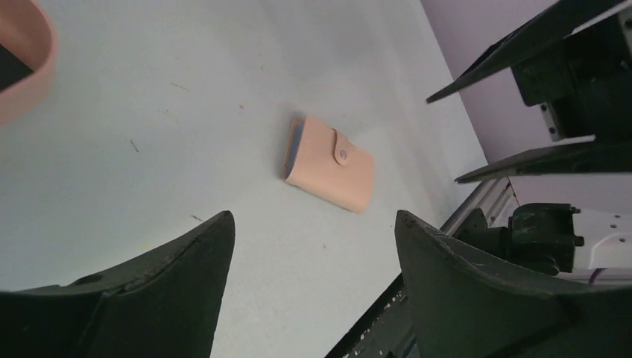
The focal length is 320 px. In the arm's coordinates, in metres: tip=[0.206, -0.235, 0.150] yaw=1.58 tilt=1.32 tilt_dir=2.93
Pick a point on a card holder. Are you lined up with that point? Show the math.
Card holder: pixel (330, 167)
Going straight down, the gripper lands at: (201, 252)
Error right in the picture: about 0.116 m
Error up in the picture: about 0.095 m
Picture right, in the arm's axes = (cos(yaw), sin(yaw)) = (cos(1.58), sin(1.58)) = (-0.009, 1.000)
Picture up, in the arm's axes = (-sin(yaw), cos(yaw)) = (-1.000, -0.009)
Move = error right * picture right + error up * picture up = 0.116 * (-0.009, 1.000) + 0.095 * (-1.000, -0.009) = (-0.096, 0.115) m
Target = tip + move = (0.206, -0.235) + (-0.096, 0.115) = (0.110, -0.120) m
Distance to move = sqrt((-0.096)^2 + 0.115^2) = 0.150 m
Lined up (within 0.02 m)? 0.150 >= 0.02, so no
